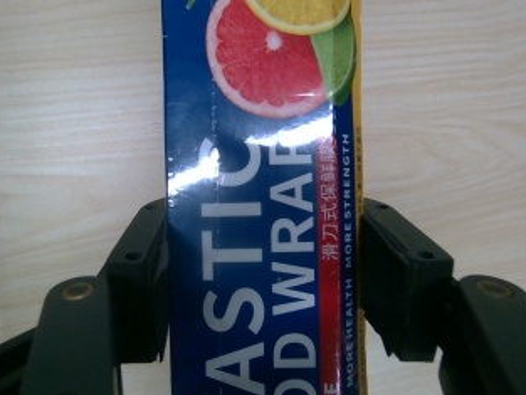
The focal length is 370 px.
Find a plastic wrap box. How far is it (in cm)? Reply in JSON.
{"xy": [263, 209], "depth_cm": 8.4}
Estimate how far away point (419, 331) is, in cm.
7.3
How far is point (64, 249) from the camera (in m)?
0.209
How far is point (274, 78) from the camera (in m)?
0.084
